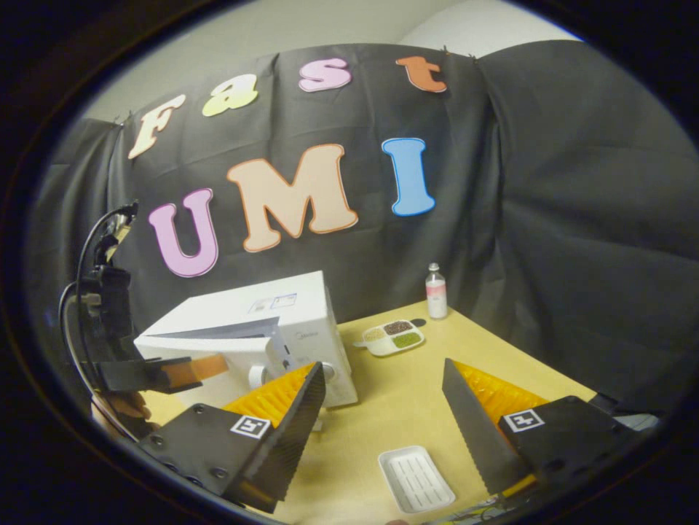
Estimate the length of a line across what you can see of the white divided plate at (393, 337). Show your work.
Real size ≈ 17.5 cm
Opposite edges: (362, 346), (420, 329)
Size in the image = sqrt((420 - 362)^2 + (346 - 329)^2) = 60 px
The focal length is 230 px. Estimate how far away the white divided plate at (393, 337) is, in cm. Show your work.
Depth = focal length * real size / size in the image = 230 * 17.5 / 60 = 67.1 cm
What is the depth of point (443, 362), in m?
0.506
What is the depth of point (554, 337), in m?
0.698
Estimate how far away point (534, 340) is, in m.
0.813
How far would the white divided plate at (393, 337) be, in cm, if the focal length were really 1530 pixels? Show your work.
Depth = focal length * real size / size in the image = 1530 * 17.5 / 60 = 446.2 cm
